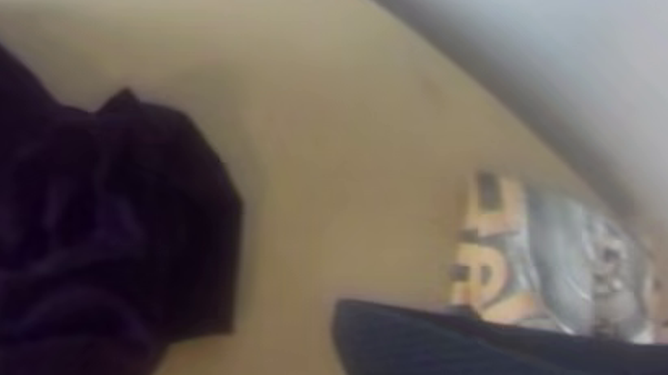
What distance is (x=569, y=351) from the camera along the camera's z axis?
0.065 meters

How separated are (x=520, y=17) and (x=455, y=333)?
598mm

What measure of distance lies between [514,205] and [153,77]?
10.47 inches

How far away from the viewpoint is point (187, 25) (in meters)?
0.388

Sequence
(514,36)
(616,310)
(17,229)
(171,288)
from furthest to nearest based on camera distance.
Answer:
(514,36) > (616,310) > (171,288) > (17,229)

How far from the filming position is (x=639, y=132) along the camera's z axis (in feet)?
2.008

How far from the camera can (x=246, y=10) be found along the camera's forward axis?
0.411 meters

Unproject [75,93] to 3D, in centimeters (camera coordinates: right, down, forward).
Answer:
(-16.9, -6.4, 33.9)

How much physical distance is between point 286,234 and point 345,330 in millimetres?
250

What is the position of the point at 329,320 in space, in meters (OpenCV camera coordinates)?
(-0.001, 0.082, 0.344)

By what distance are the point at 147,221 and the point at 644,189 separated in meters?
0.651

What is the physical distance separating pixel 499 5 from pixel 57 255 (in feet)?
1.786

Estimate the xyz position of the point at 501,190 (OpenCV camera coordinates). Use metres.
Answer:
(0.121, 0.003, 0.387)

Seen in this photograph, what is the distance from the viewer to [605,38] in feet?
1.819

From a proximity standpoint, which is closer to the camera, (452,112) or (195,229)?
(195,229)

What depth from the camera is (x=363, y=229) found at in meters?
0.375

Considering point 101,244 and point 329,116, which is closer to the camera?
point 101,244

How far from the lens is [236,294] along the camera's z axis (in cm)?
32.4

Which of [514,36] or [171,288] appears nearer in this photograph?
[171,288]

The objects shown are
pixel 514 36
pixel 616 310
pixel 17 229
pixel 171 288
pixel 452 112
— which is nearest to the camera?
pixel 17 229

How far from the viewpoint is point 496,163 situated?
43.9 centimetres

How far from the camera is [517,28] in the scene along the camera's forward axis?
614 millimetres

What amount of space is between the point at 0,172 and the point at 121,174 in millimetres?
63
